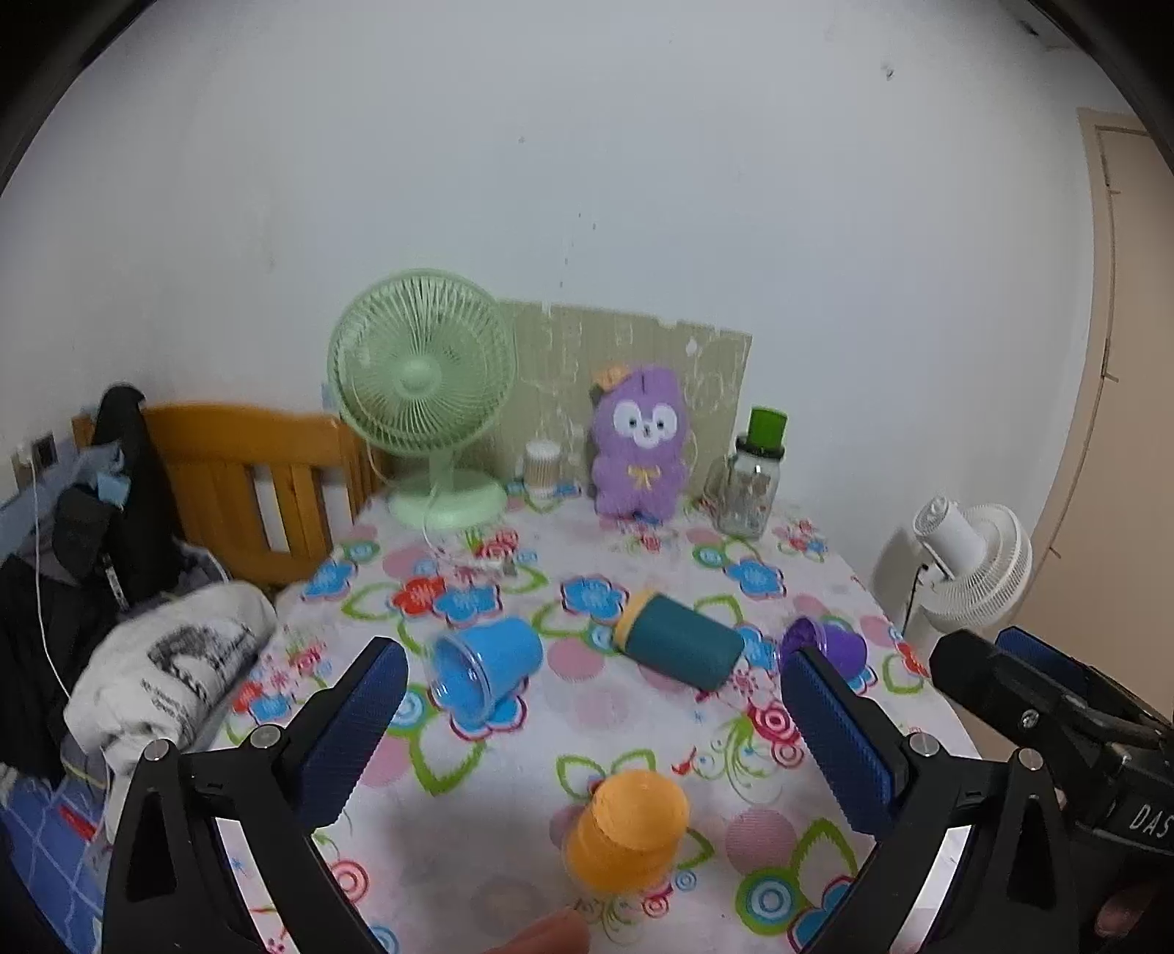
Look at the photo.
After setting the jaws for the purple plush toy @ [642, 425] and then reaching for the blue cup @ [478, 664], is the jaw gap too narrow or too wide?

too wide

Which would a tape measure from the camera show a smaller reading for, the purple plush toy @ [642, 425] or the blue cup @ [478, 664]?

the blue cup

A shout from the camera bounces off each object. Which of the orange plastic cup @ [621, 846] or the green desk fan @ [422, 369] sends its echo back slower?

the green desk fan

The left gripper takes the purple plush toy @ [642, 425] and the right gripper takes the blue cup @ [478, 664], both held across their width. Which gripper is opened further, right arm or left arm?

left arm

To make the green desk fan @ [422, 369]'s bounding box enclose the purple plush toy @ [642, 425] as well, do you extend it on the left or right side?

right

